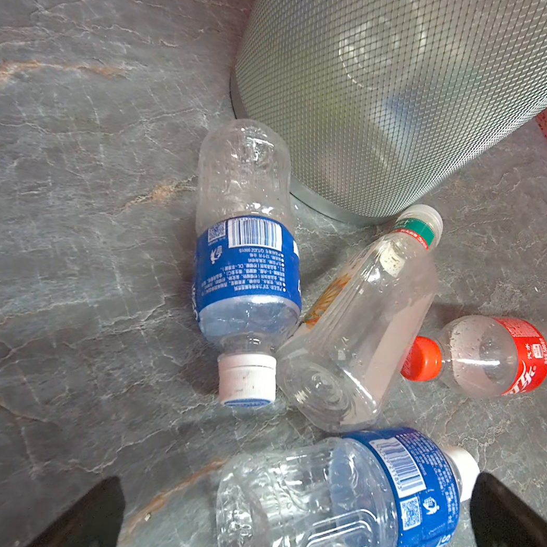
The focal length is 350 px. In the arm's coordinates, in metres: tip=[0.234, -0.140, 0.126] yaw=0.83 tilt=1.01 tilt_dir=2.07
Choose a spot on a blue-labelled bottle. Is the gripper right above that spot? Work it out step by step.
Blue-labelled bottle: at (246, 288)
Spot straight below the gripper: (190, 492)
Offset right in the picture ≈ 0.004 m
Offset up in the picture ≈ 0.086 m
Picture right, in the arm's axes = (cos(yaw), sin(yaw)) = (cos(0.83), sin(0.83)) = (0.675, 0.738)
Picture up, in the arm's axes = (-sin(yaw), cos(yaw)) = (-0.738, 0.675)
Move = offset right × picture right + offset up × picture up = 0.004 × (0.675, 0.738) + 0.086 × (-0.738, 0.675) = (-0.061, 0.061) m
Goal = tip + move = (0.234, -0.140) + (-0.061, 0.061) = (0.173, -0.079) m
Length of the move = √((-0.061)² + 0.061²) = 0.086 m
Lined up (within 0.02 m)? 0.086 ≥ 0.02, so no
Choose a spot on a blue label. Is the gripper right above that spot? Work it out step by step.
Blue label: at (410, 456)
Spot straight below the gripper: (190, 492)
Offset right in the picture ≈ 0.102 m
Offset up in the picture ≈ 0.015 m
Picture right, in the arm's axes = (cos(yaw), sin(yaw)) = (cos(0.83), sin(0.83)) = (0.675, 0.738)
Picture up, in the arm's axes = (-sin(yaw), cos(yaw)) = (-0.738, 0.675)
Move = offset right × picture right + offset up × picture up = 0.102 × (0.675, 0.738) + 0.015 × (-0.738, 0.675) = (0.058, 0.085) m
Goal = tip + move = (0.234, -0.140) + (0.058, 0.085) = (0.292, -0.055) m
Length of the move = √(0.058² + 0.085²) = 0.103 m
Lined up (within 0.02 m)? 0.103 ≥ 0.02, so no
